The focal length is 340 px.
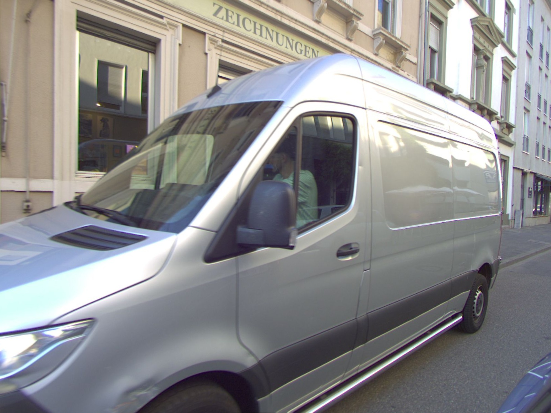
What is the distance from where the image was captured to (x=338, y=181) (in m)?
2.42

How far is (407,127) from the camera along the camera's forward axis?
2849 millimetres

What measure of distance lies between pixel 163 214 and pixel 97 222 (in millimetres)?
341

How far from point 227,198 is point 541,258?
1140cm

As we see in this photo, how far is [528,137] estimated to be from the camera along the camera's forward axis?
64.5 feet

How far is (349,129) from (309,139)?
41cm

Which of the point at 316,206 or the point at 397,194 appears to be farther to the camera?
the point at 397,194

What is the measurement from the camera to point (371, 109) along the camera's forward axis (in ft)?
8.07

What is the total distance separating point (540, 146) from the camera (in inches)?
860

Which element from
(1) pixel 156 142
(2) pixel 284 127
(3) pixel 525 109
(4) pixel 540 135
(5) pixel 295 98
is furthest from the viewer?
(4) pixel 540 135

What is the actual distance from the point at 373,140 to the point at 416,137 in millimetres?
716

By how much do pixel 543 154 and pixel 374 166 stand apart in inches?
1008

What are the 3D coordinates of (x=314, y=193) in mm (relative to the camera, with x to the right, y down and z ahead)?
(268, -86, 2377)

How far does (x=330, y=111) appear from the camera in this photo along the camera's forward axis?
2071 millimetres

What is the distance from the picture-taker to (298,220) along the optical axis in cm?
237

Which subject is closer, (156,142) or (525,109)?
(156,142)

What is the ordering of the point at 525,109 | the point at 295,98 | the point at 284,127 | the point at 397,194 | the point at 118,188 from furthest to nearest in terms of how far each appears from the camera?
the point at 525,109, the point at 118,188, the point at 397,194, the point at 295,98, the point at 284,127

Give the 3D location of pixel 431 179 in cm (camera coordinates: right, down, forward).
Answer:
(137, -23, 304)

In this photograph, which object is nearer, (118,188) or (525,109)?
(118,188)

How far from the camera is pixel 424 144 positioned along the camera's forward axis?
9.76ft

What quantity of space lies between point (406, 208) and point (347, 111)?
3.23ft

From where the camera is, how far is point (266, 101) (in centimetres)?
197

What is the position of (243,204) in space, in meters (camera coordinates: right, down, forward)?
(-0.15, -0.01, 1.61)
